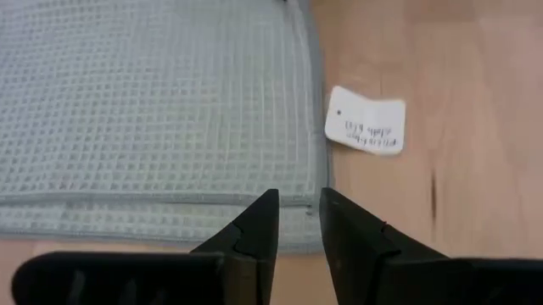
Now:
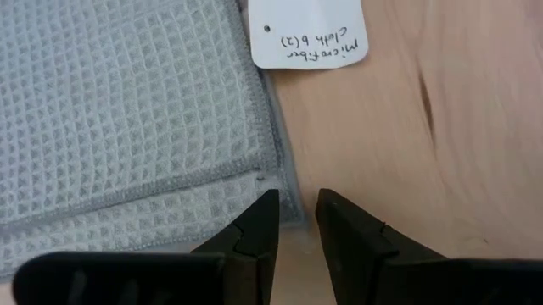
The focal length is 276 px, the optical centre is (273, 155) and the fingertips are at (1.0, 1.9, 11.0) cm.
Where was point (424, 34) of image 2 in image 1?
[440, 150]
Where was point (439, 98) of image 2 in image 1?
[441, 196]
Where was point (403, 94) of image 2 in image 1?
[419, 186]
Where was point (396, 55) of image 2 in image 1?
[419, 158]
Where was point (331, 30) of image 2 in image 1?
[379, 127]
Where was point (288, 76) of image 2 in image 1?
[343, 149]
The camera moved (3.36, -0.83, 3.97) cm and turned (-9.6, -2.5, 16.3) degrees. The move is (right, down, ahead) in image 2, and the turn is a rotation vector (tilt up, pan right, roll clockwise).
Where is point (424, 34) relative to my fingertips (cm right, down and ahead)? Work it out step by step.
Same point in image 1: (440, 150)
Lens distortion: small
With the camera's turn undone = (440, 150) rotated by (9.6, 2.5, -16.3) degrees = (447, 51)
Disparity in x = 447 - 424 = 23 px
Pixels from centre = 447 - 273 = 174 px
Depth = (focal length * move right - pixels from centre * move ahead) / disparity = (276 * 3.36 - 174 * 3.97) / 23 = (927.36 - 690.78) / 23 = 236.58 / 23 = 10.3 cm
Right of the camera = (x - centre x) * depth / focal length = (424 - 273) * 10.3 / 276 = 5.6 cm
Down from the camera = (y - centre y) * depth / focal length = (34 - 155) * 10.3 / 276 = -4.5 cm
From the fingertips = (right, down, depth) - fingertips = (5.6, -4.5, 10.3) - (1.0, 1.9, 11.0) = (4.6, -6.4, -0.7) cm
Between the fingers? no
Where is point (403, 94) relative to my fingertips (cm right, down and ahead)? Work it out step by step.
Same point in image 1: (419, 186)
Lens distortion: small
With the camera's turn undone = (419, 186) rotated by (9.6, 2.5, -16.3) degrees = (432, 95)
Disparity in x = 432 - 403 = 29 px
Pixels from centre = 432 - 273 = 159 px
Depth = (focal length * move right - pixels from centre * move ahead) / disparity = (276 * 3.36 - 159 * 3.97) / 29 = (927.36 - 631.23) / 29 = 296.13 / 29 = 10.2 cm
Right of the camera = (x - centre x) * depth / focal length = (403 - 273) * 10.2 / 276 = 4.8 cm
Down from the camera = (y - centre y) * depth / focal length = (94 - 155) * 10.2 / 276 = -2.3 cm
From the fingertips = (right, down, depth) - fingertips = (4.8, -2.3, 10.2) - (1.0, 1.9, 11.0) = (3.8, -4.2, -0.8) cm
Between the fingers? no
